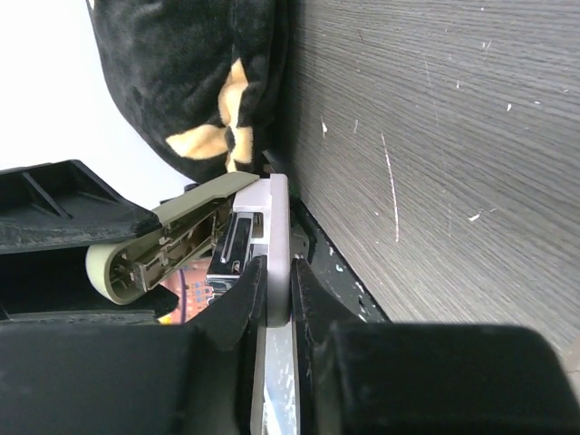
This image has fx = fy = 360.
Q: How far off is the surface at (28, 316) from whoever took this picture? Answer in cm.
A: The depth is 14.5 cm.
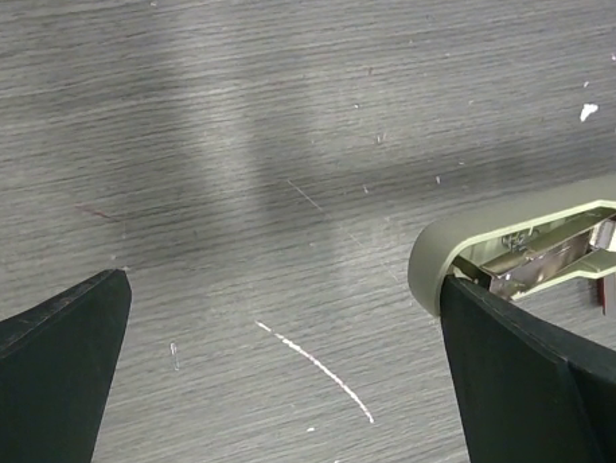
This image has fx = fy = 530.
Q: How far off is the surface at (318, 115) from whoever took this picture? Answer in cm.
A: The depth is 21.6 cm.
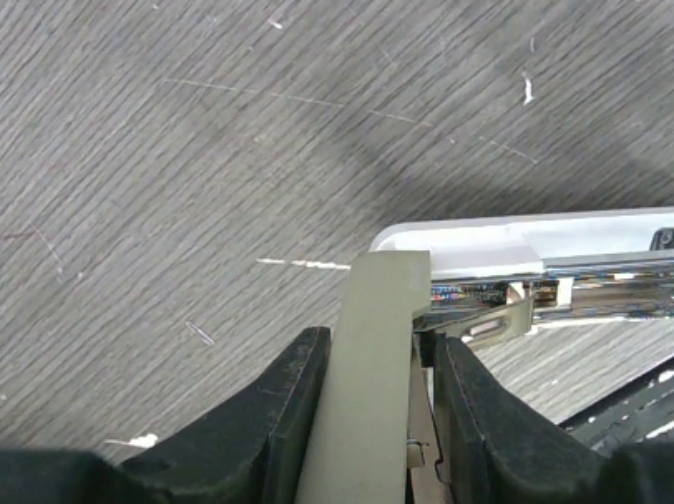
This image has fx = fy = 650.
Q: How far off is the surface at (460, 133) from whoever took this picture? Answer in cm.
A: The depth is 18.9 cm.
